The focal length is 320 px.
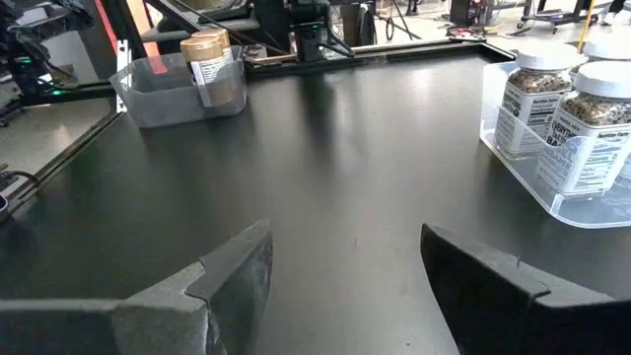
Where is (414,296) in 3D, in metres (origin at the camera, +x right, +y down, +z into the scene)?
(0.067, 0.081, 0.223)

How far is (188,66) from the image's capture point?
0.50m

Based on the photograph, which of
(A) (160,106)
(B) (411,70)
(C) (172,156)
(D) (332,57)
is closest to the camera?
(C) (172,156)

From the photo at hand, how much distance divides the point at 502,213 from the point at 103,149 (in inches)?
21.18

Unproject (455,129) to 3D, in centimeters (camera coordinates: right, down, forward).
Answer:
(17.9, -6.7, 42.0)

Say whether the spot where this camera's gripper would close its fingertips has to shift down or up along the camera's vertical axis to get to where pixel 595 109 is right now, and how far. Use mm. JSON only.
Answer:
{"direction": "up", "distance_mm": 71}

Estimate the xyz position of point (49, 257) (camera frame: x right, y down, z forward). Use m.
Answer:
(-0.250, 0.072, 0.293)

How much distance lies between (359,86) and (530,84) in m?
0.34

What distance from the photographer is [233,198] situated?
34.1 cm

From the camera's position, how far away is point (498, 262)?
7.3cm

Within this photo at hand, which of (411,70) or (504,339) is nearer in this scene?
(504,339)

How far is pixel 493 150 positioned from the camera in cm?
36.4

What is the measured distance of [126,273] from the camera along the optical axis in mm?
268

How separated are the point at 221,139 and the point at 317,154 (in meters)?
0.16

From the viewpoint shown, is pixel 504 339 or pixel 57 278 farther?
pixel 57 278

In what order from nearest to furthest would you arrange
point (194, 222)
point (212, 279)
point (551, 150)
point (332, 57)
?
1. point (212, 279)
2. point (551, 150)
3. point (194, 222)
4. point (332, 57)

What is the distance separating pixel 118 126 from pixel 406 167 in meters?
0.50

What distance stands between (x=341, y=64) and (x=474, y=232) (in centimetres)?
55.5

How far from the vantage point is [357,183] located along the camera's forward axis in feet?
1.12

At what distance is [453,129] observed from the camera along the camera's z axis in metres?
0.42

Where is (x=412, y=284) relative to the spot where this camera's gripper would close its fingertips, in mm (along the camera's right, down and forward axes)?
(57, 57, 122)

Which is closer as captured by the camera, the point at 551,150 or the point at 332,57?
the point at 551,150

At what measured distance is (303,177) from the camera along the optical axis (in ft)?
1.19

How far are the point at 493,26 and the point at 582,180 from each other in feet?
16.10

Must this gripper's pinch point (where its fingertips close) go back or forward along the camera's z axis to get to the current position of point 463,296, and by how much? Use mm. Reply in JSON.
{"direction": "back", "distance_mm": 28}

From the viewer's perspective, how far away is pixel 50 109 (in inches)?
26.46

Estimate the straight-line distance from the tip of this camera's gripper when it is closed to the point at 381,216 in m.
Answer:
0.19
